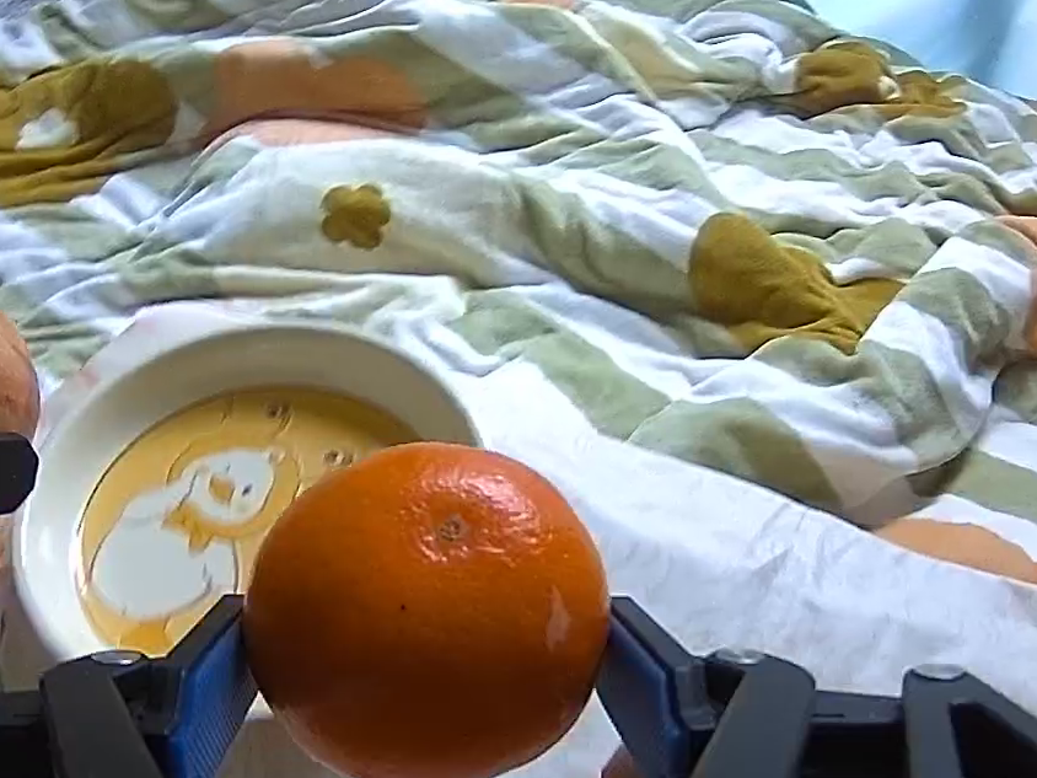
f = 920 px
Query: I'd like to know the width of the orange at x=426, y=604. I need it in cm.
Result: My estimate is 4.9 centimeters.
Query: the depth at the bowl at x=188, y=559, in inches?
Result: 14.3 inches or so.
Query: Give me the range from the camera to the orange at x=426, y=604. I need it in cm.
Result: Somewhere near 11.0 centimeters.
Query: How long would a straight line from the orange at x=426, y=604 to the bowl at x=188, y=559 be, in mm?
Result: The distance is about 275 millimeters.
